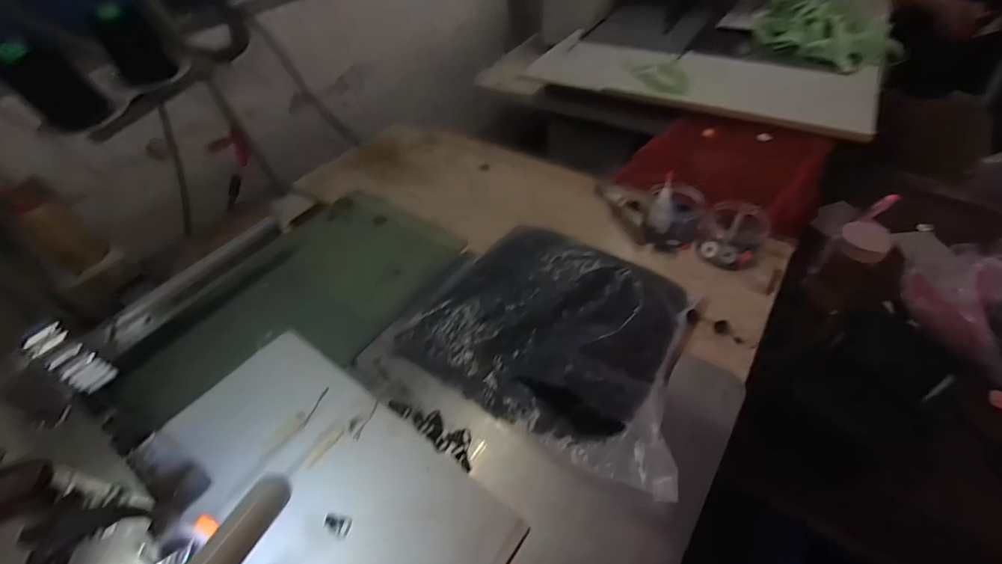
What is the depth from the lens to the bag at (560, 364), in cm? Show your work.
Edges: (400, 332), (677, 500)
Physical span across the line of sight: about 39.5 cm
Apparent span = sqrt((677 - 400)^2 + (500 - 332)^2) = 324 px
Focal length: about 430 px
Distance = focal length * physical span / apparent span = 430 * 39.5 / 324 = 52.4 cm
